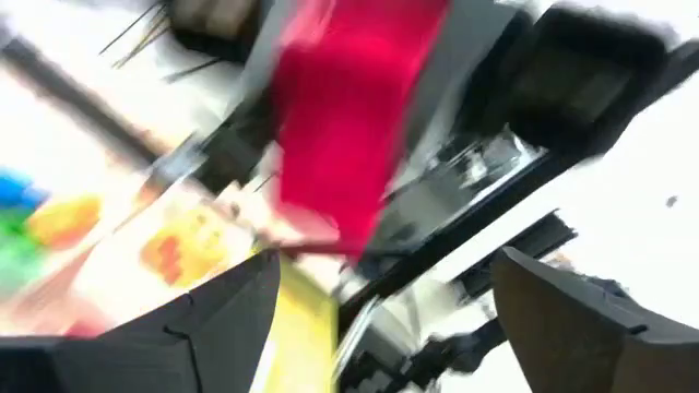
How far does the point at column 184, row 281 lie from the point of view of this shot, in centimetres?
About 45.5 cm
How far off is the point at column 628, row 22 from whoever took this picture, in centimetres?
About 10.9 cm
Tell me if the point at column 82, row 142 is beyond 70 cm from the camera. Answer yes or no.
No
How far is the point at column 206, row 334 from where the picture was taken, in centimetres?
About 6.5 cm
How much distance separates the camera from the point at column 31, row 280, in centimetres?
About 34.4 cm
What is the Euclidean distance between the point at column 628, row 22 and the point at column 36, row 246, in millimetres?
About 475 mm
